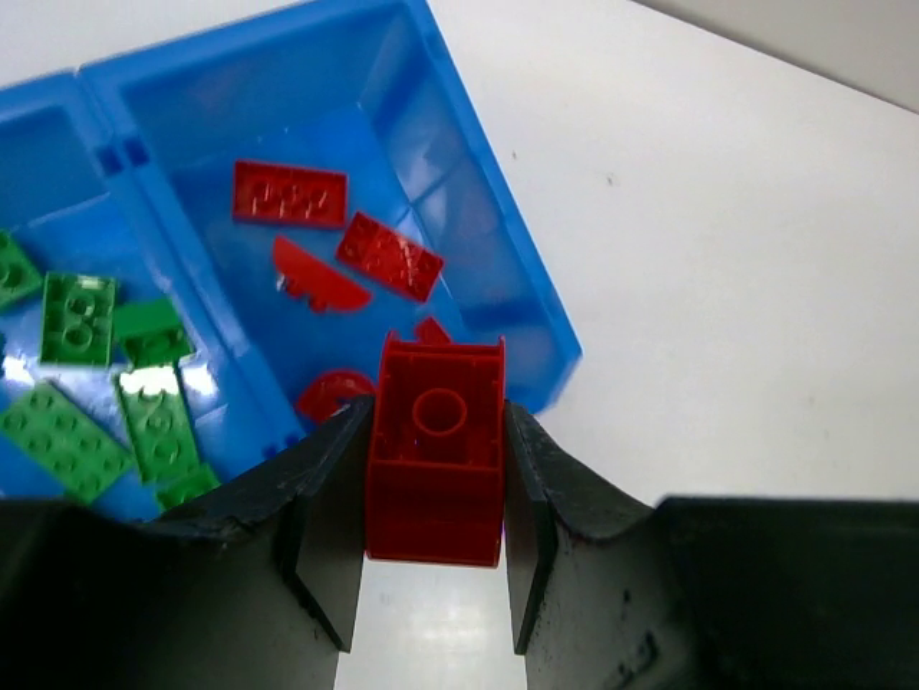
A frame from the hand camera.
**Passing an item from the spot of the green brick at (154, 413) to the spot of the red lego at (371, 247), which image direction does it move: right or left?**
right

**If you listed the objects in the order a Hebrew reader scans a line, which comes last, the green lego at (43, 423) or the red lego at (371, 247)?**
the green lego

**If you convert top-origin pixel y to y-up coordinates using y' = height - y, which has the larger y', the green lego at (43, 423) or the red lego at (371, 247)?**
the red lego

**Would you be wrong to say the green lego at (43, 423) is in neither the centre nor the left of the picture?**
yes

**Were the photo printed and hung upside down on a wall, which of the green lego at (43, 423) or the red lego at (371, 247) would be seen nearer the floor?**
the red lego

